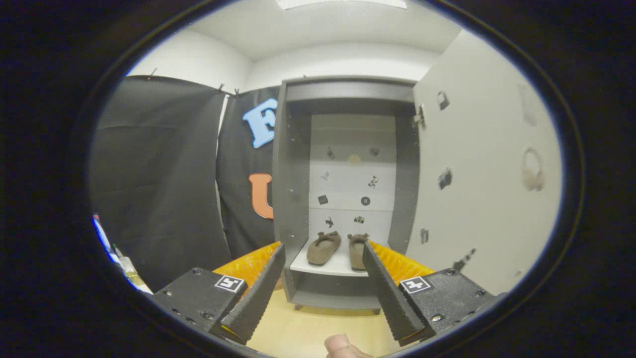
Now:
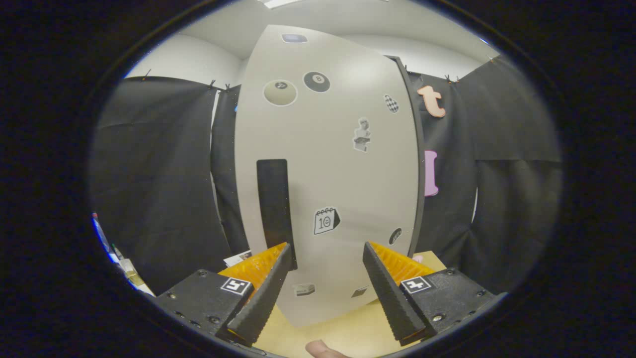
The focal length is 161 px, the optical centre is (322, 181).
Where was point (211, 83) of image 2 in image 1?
[220, 87]
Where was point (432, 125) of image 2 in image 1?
hidden
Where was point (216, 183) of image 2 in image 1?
[220, 191]
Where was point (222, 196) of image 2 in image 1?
[226, 205]
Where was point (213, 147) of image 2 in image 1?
[219, 154]
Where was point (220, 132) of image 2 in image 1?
[227, 140]
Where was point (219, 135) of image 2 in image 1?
[226, 143]
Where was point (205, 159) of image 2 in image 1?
[211, 167]
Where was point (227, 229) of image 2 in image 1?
[229, 237]
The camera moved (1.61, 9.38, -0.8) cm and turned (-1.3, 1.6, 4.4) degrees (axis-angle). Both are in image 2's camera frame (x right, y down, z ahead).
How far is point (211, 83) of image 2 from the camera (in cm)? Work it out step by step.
Same point in image 1: (220, 87)
Lens distortion: too large to triangulate
Estimated depth ~ 73.6 cm
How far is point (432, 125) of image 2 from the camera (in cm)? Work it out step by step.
Same point in image 1: hidden, so can't triangulate
Estimated depth ~ 70.6 cm
